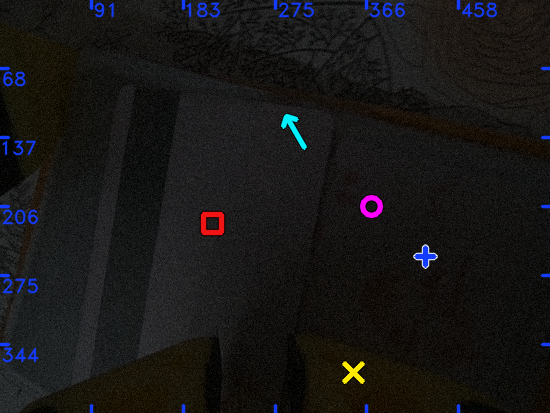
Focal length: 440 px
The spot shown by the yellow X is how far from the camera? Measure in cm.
about 7.4 cm
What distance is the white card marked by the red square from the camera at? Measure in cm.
about 9.9 cm
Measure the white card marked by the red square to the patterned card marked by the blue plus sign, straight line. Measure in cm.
about 4.5 cm
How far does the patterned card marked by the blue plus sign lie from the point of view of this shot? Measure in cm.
about 8.8 cm
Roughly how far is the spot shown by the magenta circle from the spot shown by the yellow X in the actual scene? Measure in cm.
about 3.3 cm
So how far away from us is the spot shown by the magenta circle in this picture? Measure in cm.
about 9.0 cm
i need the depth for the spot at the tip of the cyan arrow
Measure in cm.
about 9.2 cm
